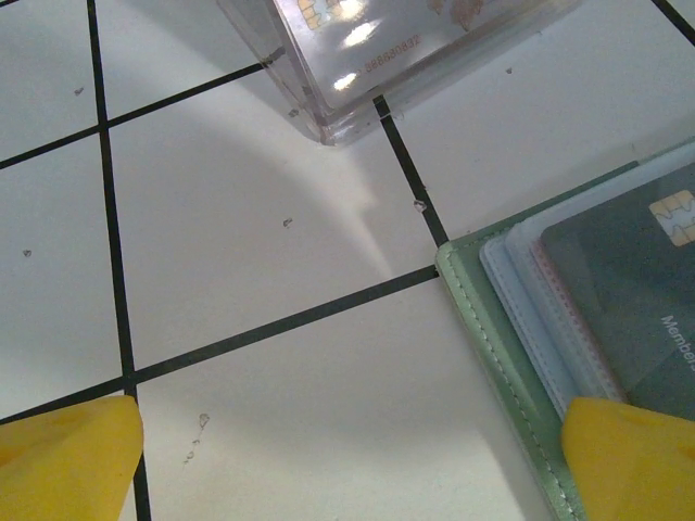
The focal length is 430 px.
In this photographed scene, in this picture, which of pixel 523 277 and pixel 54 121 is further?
pixel 54 121

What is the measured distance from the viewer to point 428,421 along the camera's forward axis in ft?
0.353

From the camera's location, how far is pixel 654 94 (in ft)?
0.428

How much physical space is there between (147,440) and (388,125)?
12.0 centimetres

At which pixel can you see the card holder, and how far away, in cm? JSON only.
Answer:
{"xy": [494, 315], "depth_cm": 10.8}

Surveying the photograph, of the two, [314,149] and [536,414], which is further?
[314,149]

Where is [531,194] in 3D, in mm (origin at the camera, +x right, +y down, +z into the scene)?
(54, -20, 125)

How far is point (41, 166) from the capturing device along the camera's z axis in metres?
0.162

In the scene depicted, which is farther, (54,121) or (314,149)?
(54,121)

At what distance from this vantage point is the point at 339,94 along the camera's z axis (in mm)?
134

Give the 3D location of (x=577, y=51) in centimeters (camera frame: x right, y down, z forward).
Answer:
(7.7, -7.0, 14.1)

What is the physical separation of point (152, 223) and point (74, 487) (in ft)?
0.295

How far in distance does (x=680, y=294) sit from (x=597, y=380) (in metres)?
0.028

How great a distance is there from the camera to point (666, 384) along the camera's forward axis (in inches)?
3.59

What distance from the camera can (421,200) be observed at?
0.428 feet

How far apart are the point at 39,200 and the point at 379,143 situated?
126 mm

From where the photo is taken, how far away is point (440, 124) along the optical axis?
13.9cm

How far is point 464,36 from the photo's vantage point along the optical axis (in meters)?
0.139
